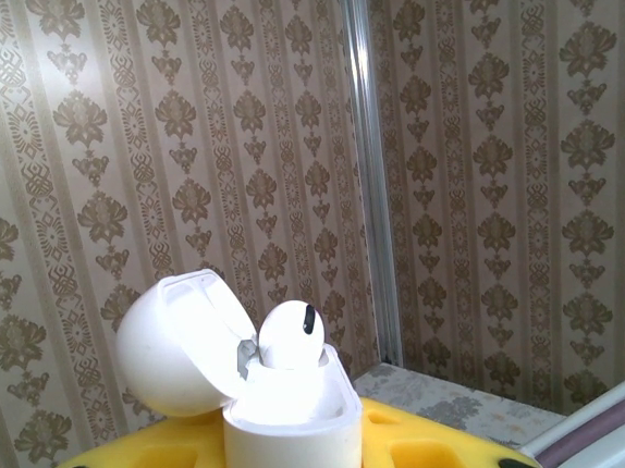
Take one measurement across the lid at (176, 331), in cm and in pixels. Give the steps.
Physical size ≈ 2.0 cm
Edge pixels: (151, 287), (220, 406)
Size in the image = √((220 - 151)² + (406 - 287)²) = 138 px
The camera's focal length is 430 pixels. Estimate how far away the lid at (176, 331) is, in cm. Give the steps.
Depth = focal length · physical size / size in the image = 430 · 2.0 / 138 = 6.2 cm
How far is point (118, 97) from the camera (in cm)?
60.0
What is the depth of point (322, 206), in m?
0.87
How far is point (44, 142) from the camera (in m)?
0.55
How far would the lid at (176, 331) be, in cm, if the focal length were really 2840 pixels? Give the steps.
Depth = focal length · physical size / size in the image = 2840 · 2.0 / 138 = 41.2 cm
